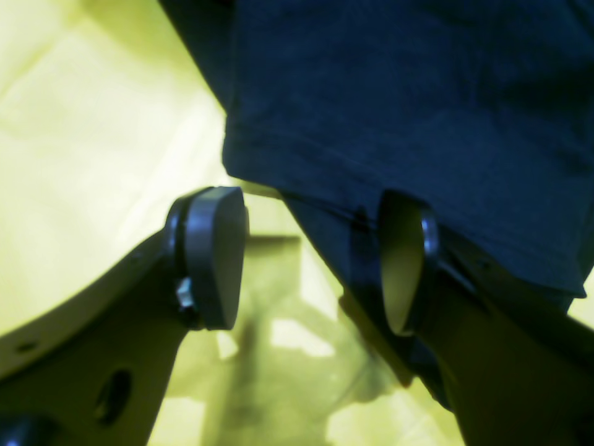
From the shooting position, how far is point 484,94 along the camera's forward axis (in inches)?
6.34

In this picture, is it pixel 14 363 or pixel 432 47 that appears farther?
pixel 432 47

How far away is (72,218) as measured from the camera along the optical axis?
145mm

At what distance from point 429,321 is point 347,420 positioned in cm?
11.9

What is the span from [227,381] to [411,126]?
0.151m

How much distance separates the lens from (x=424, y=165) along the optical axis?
0.151 meters

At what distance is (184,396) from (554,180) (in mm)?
214

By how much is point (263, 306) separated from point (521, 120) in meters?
0.158

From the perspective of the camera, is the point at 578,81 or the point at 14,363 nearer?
the point at 14,363

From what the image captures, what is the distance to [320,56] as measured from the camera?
0.145 m

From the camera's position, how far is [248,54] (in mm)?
142

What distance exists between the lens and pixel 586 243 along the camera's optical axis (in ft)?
0.576

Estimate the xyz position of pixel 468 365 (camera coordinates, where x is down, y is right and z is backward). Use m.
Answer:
(0.031, 0.037, -0.072)

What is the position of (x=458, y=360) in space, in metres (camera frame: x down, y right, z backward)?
(0.031, 0.037, -0.076)

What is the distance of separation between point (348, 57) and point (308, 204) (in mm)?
66

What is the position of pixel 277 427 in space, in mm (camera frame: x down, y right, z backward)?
(103, -10, -171)

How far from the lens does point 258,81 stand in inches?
5.64

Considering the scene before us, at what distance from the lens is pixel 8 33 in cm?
13.3

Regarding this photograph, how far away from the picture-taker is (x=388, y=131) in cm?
15.5

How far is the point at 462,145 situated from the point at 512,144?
29 millimetres

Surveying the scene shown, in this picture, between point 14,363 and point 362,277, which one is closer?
point 14,363
